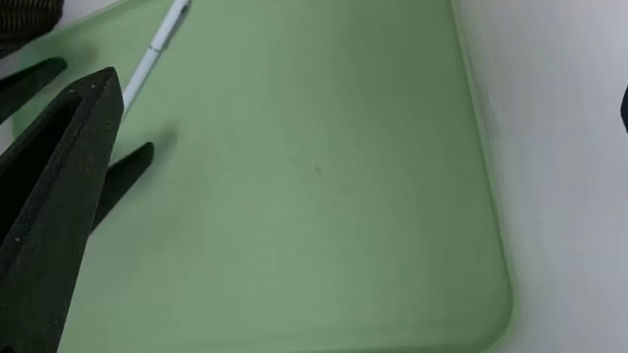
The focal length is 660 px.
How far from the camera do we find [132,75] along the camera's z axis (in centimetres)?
47.6

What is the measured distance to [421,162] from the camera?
37.3 centimetres

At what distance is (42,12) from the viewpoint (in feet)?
1.668

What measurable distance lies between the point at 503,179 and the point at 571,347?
0.089 metres

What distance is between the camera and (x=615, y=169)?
1.058 ft

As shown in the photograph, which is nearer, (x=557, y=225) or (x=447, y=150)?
(x=557, y=225)

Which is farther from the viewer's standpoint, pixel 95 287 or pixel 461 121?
pixel 95 287

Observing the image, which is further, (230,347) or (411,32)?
(230,347)

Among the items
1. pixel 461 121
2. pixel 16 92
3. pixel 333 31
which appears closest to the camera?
pixel 461 121

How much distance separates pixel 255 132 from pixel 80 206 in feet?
1.084

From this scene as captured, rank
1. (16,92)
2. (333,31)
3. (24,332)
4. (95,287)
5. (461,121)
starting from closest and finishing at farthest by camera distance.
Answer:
(24,332), (461,121), (333,31), (16,92), (95,287)

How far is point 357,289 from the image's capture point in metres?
0.394

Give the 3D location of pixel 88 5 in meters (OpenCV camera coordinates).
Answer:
(-0.180, -0.137, 0.516)

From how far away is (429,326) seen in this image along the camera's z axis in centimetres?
37.2

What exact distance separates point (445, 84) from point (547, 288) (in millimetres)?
120

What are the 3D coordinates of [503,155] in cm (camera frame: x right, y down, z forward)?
(10.1, -1.1, 35.0)

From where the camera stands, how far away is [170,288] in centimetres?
46.7

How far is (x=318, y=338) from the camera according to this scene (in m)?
0.408

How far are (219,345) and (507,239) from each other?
0.206m

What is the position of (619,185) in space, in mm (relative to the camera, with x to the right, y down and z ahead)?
(149, 4, 322)

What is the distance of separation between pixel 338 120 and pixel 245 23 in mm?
97

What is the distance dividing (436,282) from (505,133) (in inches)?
3.55

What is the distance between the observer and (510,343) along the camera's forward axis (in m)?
0.350
